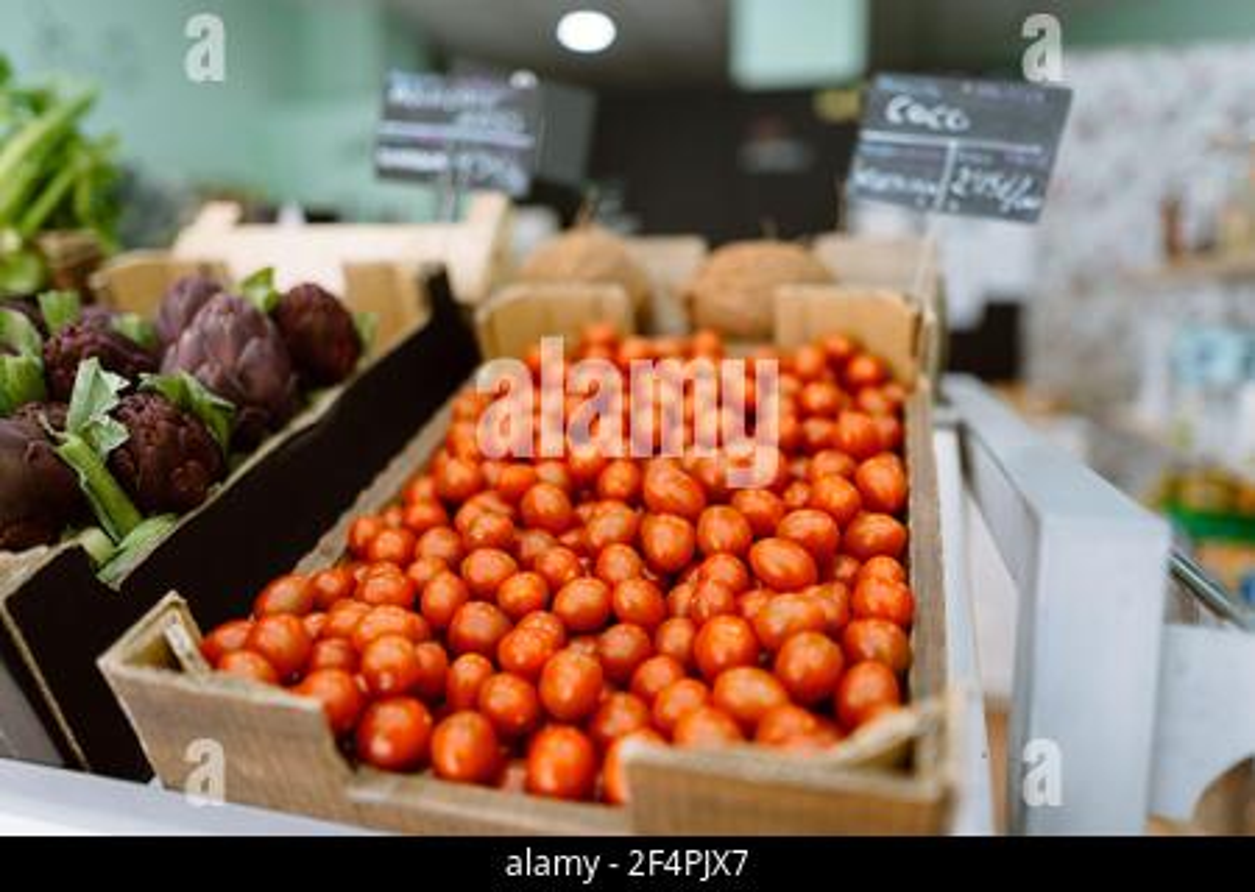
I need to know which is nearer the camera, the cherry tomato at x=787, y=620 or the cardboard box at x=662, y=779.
The cardboard box.
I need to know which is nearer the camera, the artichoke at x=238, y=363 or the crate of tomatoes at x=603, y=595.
The crate of tomatoes.
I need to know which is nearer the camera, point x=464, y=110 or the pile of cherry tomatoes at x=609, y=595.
The pile of cherry tomatoes at x=609, y=595.
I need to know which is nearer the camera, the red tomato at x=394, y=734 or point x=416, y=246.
The red tomato at x=394, y=734.
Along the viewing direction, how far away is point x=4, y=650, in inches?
21.5 in.
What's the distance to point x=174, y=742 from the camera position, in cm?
54.9 cm.
